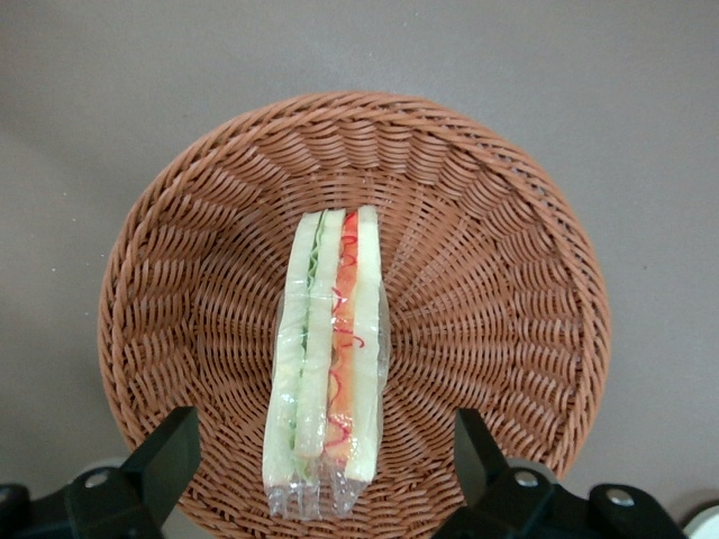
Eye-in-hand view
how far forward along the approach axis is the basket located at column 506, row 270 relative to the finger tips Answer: 13.1 centimetres
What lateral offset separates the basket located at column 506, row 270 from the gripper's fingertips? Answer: Right 10.8 centimetres
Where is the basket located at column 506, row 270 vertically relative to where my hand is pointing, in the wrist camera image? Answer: Up 3.5 centimetres
